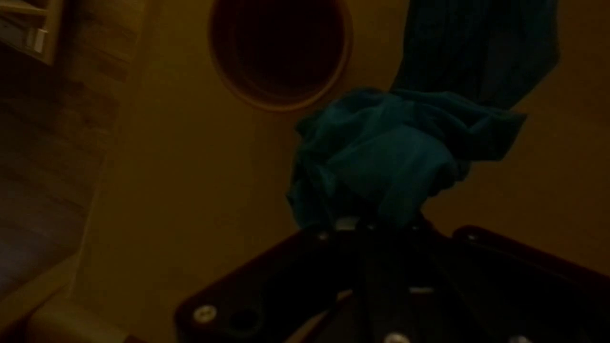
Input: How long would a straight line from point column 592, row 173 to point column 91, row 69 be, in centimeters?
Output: About 141.1 cm apart.
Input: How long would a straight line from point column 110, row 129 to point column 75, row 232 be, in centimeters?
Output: About 49.6 cm apart.
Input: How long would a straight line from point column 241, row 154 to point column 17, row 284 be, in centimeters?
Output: About 176.5 cm apart.
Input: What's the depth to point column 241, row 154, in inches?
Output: I'd estimate 16.2 in.
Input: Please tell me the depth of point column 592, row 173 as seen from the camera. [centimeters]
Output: Close to 35.4 cm.
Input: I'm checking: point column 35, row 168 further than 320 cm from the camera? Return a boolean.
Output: false
